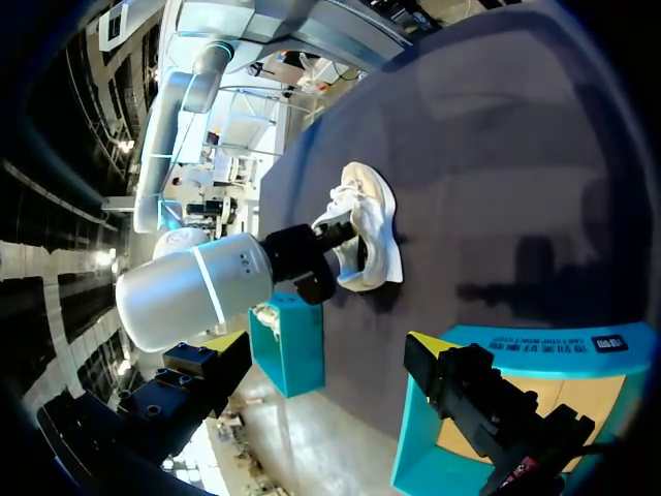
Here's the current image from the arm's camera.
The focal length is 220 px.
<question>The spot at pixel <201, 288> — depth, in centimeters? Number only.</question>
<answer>19</answer>
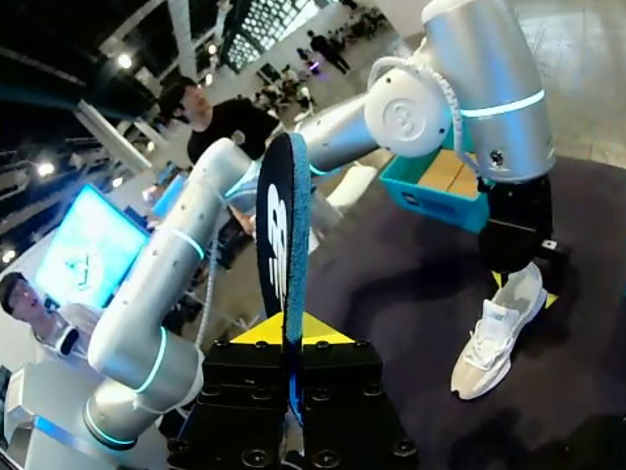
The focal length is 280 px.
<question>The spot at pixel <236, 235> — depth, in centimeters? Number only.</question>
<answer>373</answer>
